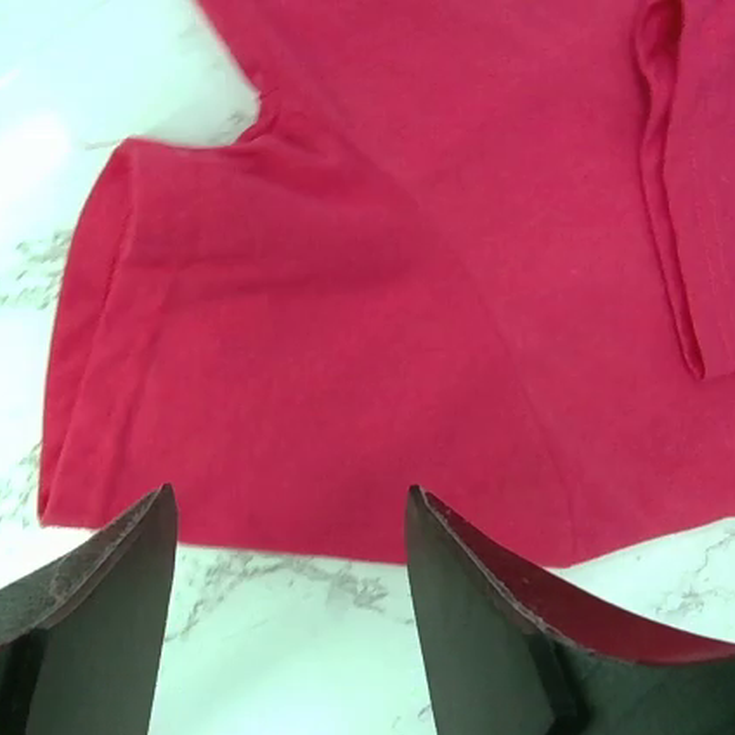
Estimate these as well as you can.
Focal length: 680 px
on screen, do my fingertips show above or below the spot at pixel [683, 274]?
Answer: Below.
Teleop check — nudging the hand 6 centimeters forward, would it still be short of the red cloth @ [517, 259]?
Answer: Yes.
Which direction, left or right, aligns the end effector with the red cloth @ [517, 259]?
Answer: right
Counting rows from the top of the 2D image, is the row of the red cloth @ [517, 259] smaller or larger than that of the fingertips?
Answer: Smaller.
